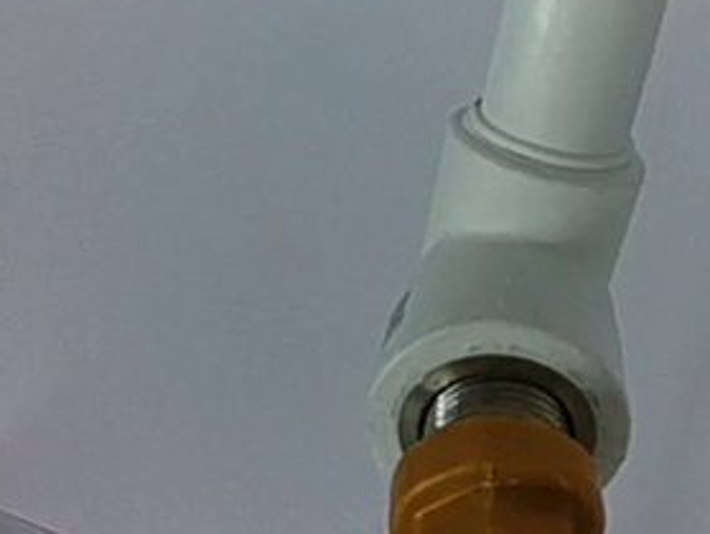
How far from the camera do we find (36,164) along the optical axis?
1.999 feet

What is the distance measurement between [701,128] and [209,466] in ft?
1.703

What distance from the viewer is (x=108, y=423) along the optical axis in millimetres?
777

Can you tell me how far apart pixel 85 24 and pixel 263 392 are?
30.8 centimetres

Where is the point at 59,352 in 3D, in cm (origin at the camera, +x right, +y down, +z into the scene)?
(-25.8, 7.5, 73.7)

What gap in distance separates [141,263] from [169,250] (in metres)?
0.032

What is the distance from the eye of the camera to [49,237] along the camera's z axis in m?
0.652

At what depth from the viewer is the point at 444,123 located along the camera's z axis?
486 mm

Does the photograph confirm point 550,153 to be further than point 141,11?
No

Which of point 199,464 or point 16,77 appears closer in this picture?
point 16,77

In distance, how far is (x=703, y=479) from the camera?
0.607 metres

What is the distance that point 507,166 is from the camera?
0.129 meters

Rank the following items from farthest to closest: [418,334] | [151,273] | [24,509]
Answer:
1. [24,509]
2. [151,273]
3. [418,334]

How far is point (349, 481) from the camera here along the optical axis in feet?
2.351

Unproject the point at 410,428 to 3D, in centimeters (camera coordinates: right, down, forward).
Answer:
(0.7, 2.2, 12.0)

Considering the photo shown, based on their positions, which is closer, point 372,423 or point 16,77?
point 372,423

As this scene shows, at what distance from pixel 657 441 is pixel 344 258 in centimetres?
25.8

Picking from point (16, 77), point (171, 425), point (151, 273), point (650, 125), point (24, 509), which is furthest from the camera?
point (24, 509)

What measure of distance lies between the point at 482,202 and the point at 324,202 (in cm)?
41.7

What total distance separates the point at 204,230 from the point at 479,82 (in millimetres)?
226

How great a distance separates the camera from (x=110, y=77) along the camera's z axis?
54.1cm

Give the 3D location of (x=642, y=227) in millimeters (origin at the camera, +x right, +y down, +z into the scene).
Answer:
(167, -22, 490)

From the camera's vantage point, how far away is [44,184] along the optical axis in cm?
61.9
